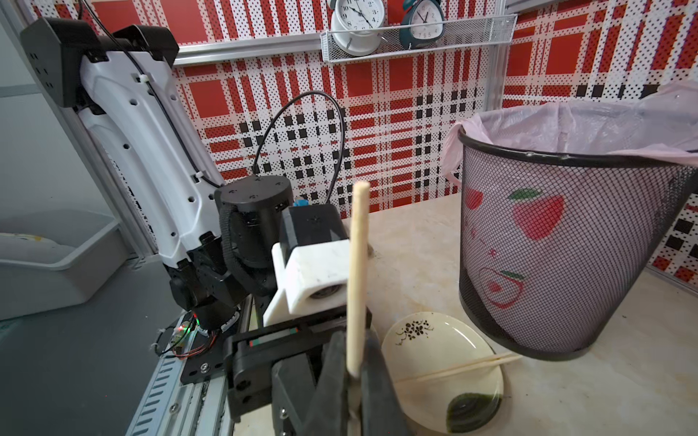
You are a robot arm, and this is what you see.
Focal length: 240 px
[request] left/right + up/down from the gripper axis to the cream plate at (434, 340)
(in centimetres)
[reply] Go 12.5cm right and 23.7cm down.
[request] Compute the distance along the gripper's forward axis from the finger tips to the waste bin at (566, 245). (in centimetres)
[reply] About 15.3cm.
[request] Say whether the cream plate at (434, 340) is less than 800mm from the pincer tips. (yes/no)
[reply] yes
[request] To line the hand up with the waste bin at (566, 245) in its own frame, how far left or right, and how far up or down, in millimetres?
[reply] The gripper should go 222mm right and 52mm down.
